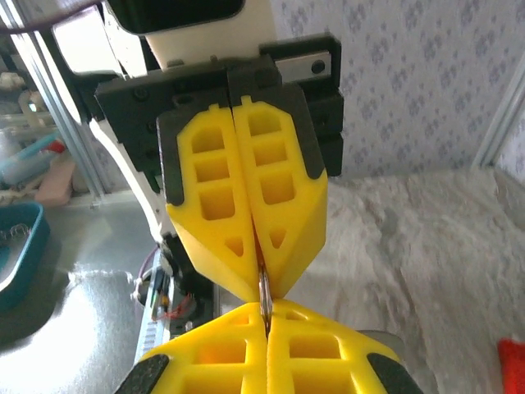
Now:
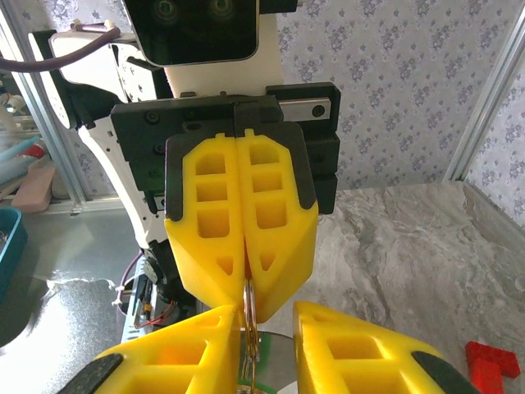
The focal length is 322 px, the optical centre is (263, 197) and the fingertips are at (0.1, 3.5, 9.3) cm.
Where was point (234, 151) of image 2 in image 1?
[231, 123]
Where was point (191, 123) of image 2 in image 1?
[181, 96]
